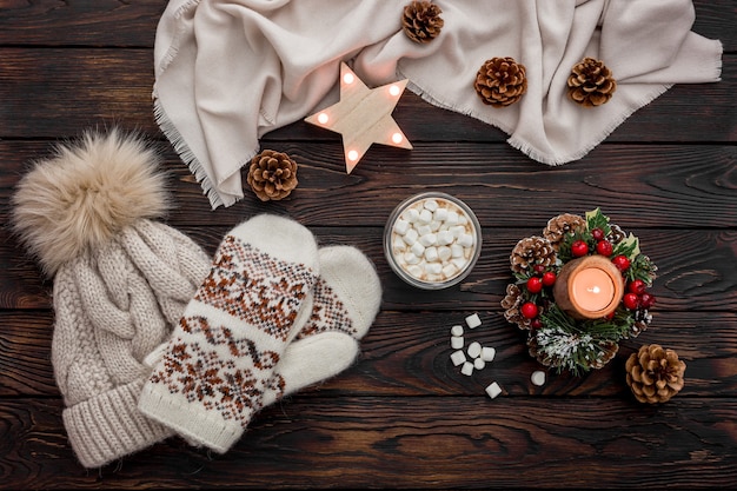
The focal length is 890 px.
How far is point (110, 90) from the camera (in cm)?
100.6
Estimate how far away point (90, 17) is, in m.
1.010
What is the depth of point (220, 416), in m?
0.938
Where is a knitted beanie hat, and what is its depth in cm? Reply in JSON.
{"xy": [106, 282], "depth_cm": 94.8}
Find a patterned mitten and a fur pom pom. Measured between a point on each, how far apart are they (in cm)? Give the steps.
Patterned mitten: pixel (233, 332), depth: about 94.3 cm
Fur pom pom: pixel (87, 196), depth: about 93.2 cm
Difference across the image: about 20.9 cm
Depth difference = 94.3 - 93.2 = 1.1 cm
Total distance = sqrt(difference across the image^2 + depth difference^2) = sqrt(20.9^2 + 1.1^2) = 20.9 cm
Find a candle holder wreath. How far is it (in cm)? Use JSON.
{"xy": [579, 291], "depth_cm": 91.6}
